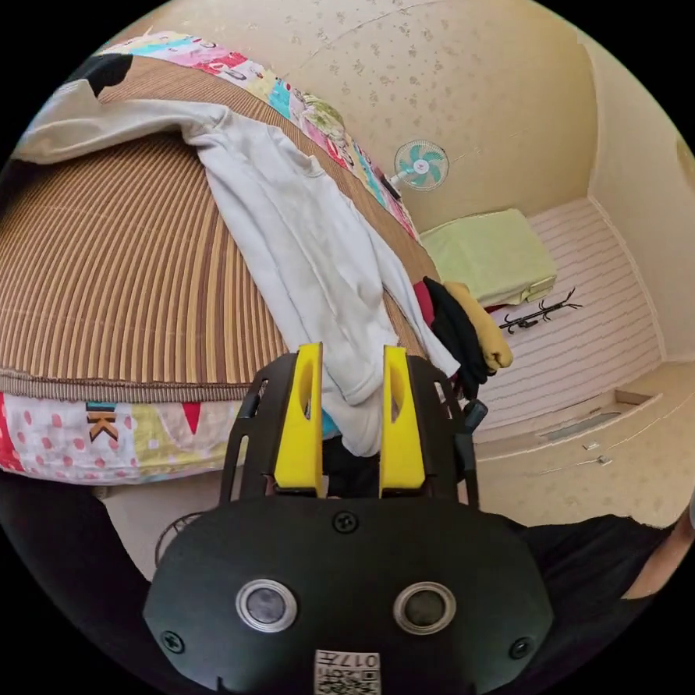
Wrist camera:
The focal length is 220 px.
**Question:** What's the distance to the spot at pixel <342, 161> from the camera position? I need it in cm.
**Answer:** 91.3 cm

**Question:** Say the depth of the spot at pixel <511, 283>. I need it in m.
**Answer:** 2.046 m

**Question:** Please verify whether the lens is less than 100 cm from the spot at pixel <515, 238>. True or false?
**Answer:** false

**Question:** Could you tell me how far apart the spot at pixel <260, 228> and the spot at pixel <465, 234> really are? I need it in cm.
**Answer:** 284.3 cm

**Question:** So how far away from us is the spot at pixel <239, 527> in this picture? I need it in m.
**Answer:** 0.042 m

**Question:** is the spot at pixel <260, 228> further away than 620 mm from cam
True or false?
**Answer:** false

